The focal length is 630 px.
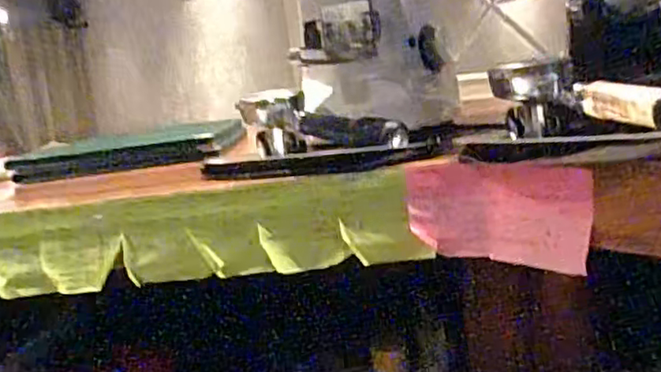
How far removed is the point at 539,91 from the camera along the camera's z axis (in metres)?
0.504

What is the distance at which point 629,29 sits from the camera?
561 millimetres

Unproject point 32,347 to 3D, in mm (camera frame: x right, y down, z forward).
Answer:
(-313, 170, 652)

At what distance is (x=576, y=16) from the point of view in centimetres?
59.4

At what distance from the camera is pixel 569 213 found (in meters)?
0.445

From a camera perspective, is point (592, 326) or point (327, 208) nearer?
point (327, 208)

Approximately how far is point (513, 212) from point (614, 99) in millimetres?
108

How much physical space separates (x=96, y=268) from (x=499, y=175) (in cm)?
34.5

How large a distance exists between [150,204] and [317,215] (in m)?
0.138

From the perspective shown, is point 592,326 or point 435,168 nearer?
point 435,168

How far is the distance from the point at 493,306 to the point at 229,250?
28.2 cm

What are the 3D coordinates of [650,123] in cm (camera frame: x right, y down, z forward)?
(22.1, -4.3, 43.5)

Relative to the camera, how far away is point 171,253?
518 millimetres

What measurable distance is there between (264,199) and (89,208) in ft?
0.499

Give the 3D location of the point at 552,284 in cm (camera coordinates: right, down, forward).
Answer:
(21.1, 9.4, 59.6)

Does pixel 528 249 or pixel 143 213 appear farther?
pixel 143 213

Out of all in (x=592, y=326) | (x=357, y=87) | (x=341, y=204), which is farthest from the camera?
(x=357, y=87)

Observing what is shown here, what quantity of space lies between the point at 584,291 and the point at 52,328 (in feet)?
1.756

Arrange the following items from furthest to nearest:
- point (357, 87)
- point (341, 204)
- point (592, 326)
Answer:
point (357, 87)
point (592, 326)
point (341, 204)

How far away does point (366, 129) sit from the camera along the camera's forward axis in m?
0.543

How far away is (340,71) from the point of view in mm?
697

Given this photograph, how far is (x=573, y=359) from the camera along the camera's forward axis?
0.578 metres

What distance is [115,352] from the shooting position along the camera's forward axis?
0.654 meters
